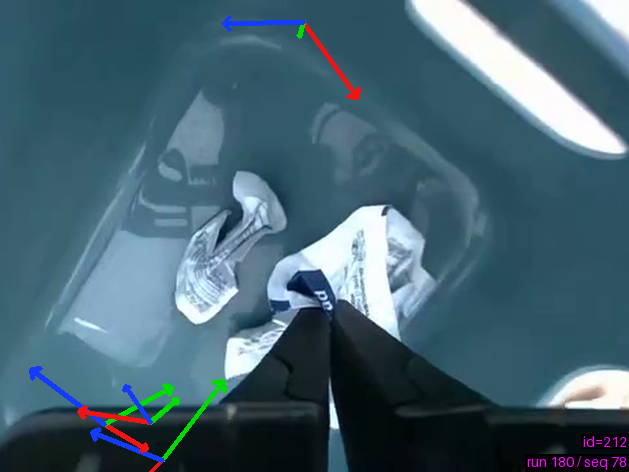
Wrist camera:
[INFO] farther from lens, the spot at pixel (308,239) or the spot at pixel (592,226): The spot at pixel (308,239).
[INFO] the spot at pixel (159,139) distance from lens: 126 mm.
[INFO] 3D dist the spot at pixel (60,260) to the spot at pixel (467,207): 134 mm.
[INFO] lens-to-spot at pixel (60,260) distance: 131 mm.
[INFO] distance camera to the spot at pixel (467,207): 143 mm.
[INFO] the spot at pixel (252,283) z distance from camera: 143 mm.
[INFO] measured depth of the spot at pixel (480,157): 131 mm.
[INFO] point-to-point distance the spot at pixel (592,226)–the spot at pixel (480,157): 36 mm.
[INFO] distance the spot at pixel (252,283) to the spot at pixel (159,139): 55 mm.
